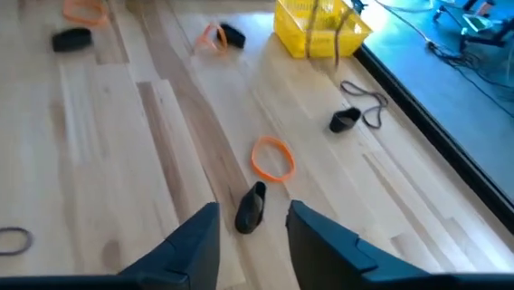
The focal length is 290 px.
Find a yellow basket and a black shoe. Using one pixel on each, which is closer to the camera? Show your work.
Yellow basket: at (321, 41), depth: about 48.1 cm
Black shoe: at (252, 207), depth: about 30.0 cm
Comparison: 30.0 < 48.1
Closer: black shoe
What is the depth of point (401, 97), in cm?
48.5
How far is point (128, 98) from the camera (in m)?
0.368
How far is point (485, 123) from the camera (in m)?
2.101
